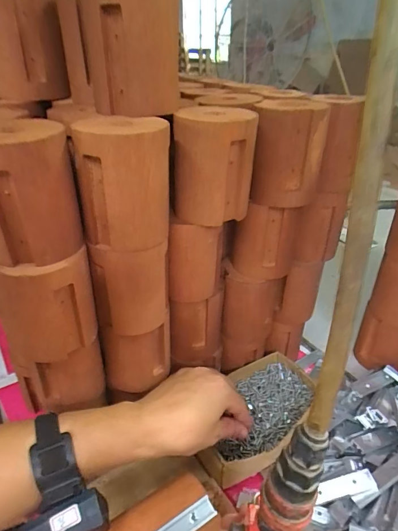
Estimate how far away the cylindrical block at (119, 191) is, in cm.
31.3
